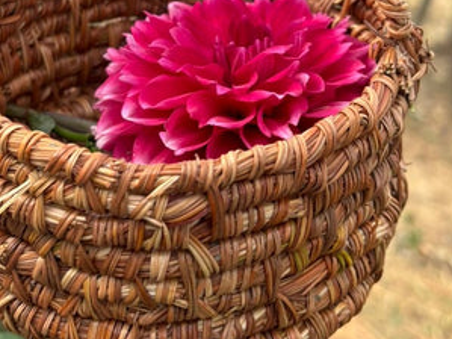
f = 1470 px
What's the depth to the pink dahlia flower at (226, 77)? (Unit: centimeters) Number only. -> 45.9
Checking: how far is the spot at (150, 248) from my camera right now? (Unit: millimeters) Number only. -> 393
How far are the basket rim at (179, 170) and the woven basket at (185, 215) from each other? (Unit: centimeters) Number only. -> 1.2
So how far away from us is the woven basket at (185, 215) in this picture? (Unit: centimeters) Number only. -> 39.0
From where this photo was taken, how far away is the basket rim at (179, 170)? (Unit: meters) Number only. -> 0.390
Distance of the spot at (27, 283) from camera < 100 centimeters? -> Yes
